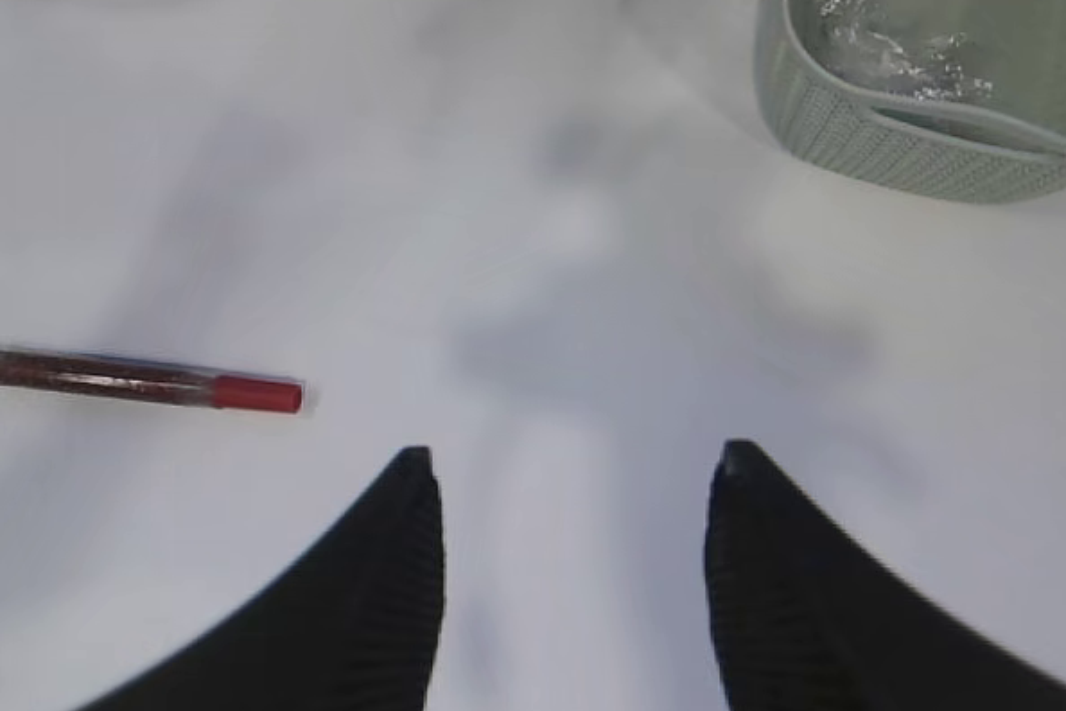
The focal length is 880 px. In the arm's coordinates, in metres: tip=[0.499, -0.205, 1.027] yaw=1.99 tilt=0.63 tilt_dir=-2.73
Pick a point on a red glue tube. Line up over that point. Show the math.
Red glue tube: pixel (146, 385)
Where the gripper would land: (558, 465)
Gap right in the image ~ -0.164 m
Gap up in the image ~ 0.034 m
Image right, in the arm's axes = (cos(yaw), sin(yaw)) = (cos(1.99), sin(1.99)) = (-0.407, 0.913)
Image up, in the arm's axes = (-sin(yaw), cos(yaw)) = (-0.913, -0.407)
Move = gap right * image right + gap up * image up = -0.164 * (-0.407, 0.913) + 0.034 * (-0.913, -0.407) = (0.036, -0.164) m
Goal = tip + move = (0.499, -0.205) + (0.036, -0.164) = (0.535, -0.369) m
Distance to move = sqrt(0.036**2 + (-0.164)**2) = 0.168 m
Already lined up (within 0.02 m)? 0.168 >= 0.02, so no
